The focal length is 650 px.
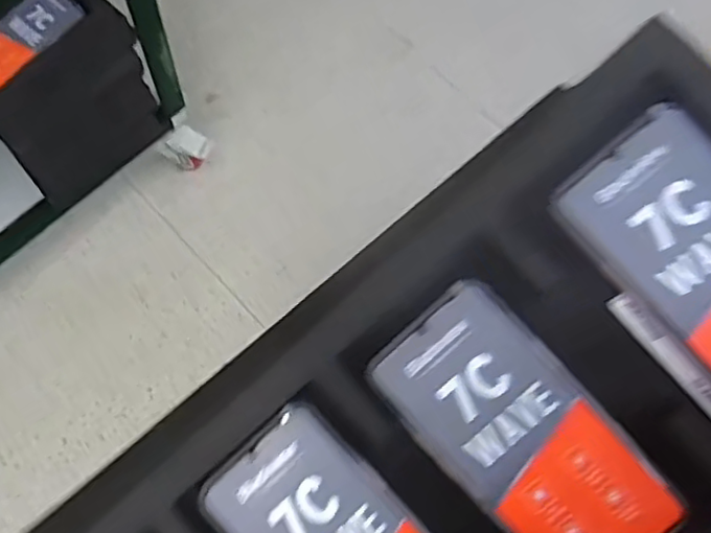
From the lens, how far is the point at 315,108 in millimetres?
1427

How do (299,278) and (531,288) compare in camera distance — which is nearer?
(531,288)

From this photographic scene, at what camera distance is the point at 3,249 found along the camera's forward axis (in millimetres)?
1046

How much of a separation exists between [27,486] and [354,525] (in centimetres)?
92.8

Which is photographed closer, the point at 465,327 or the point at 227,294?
the point at 465,327

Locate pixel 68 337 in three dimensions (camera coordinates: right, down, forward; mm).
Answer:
(-539, 132, 1156)

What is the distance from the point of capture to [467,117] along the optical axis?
148.2 cm

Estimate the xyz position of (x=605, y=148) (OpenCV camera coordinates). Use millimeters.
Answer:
(123, -58, 355)

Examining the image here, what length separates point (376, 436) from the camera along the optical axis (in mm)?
345

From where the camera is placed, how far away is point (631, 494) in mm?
349

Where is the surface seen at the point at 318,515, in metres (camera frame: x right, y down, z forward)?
(-0.021, 0.131, 0.336)

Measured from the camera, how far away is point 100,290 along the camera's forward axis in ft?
3.926

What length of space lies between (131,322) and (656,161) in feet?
3.312

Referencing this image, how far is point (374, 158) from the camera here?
145.9 cm

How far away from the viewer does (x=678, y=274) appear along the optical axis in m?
0.357

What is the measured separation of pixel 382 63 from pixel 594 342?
1.198 metres

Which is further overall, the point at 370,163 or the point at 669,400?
the point at 370,163

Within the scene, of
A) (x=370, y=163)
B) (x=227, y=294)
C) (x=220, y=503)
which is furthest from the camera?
(x=370, y=163)

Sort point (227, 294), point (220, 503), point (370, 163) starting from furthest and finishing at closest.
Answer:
point (370, 163), point (227, 294), point (220, 503)

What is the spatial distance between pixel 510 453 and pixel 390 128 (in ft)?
3.919

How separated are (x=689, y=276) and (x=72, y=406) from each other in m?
1.044

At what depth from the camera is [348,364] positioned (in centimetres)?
34.6

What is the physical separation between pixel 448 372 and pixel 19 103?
0.877 meters
